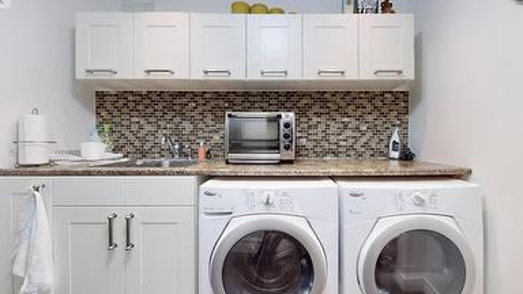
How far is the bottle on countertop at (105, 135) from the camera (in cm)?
230.1
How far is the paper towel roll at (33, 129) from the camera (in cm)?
159.6
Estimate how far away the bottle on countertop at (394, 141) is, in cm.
221.3
